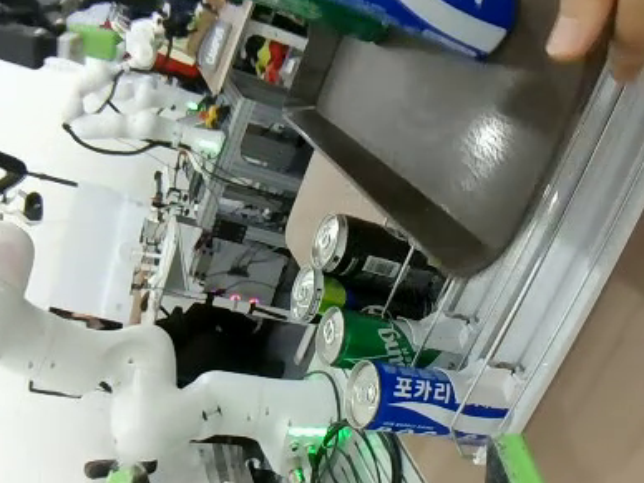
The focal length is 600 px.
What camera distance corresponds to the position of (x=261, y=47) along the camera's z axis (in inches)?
155.70

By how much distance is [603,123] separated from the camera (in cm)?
45.7

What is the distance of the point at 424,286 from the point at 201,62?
2.230 metres

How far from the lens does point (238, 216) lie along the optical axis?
116.03 inches

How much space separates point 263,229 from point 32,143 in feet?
6.200

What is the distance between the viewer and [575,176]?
0.473 metres

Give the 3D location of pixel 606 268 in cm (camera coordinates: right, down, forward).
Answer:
(21.4, 1.7, 42.0)

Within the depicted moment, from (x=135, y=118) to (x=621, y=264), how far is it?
2.468 m

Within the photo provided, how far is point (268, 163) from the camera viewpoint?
283.0 centimetres

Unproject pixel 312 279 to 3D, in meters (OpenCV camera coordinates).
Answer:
(-0.009, 0.035, 0.562)

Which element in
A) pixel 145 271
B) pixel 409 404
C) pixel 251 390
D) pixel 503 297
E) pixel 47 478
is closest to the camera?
pixel 409 404

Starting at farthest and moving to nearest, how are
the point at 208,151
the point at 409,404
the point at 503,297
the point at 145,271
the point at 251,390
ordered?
the point at 145,271 → the point at 208,151 → the point at 251,390 → the point at 503,297 → the point at 409,404

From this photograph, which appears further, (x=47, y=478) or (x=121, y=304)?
(x=47, y=478)

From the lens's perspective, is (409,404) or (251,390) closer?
(409,404)

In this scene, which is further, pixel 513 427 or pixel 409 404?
pixel 513 427

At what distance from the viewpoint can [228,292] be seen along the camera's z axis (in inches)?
132.37

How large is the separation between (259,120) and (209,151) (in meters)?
0.323

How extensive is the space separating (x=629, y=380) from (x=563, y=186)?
0.585 feet

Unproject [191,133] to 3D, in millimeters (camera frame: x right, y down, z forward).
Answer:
(-562, -468, 2541)

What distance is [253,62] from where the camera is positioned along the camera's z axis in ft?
12.991

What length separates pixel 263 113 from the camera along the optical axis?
8.455 feet

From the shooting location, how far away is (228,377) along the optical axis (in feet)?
3.264

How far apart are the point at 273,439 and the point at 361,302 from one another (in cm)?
54.9
